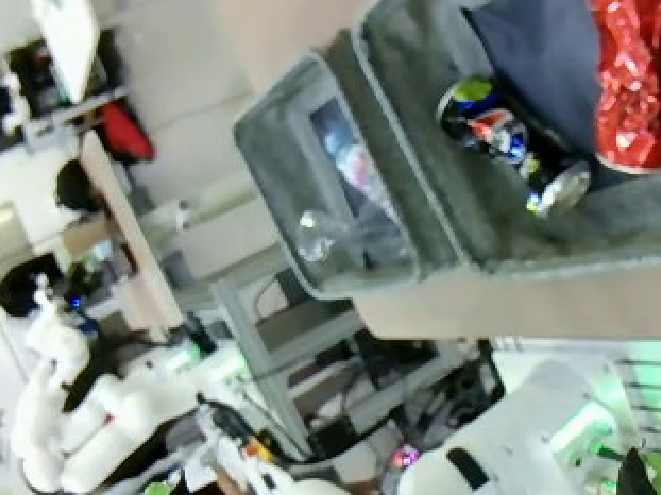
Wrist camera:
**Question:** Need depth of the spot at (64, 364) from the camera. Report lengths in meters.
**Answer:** 2.24 meters.

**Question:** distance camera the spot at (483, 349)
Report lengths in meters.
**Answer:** 2.69 meters.

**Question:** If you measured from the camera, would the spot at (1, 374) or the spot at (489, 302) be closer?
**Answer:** The spot at (489, 302).

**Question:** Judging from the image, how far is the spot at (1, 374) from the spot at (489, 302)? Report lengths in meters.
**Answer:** 5.41 meters.

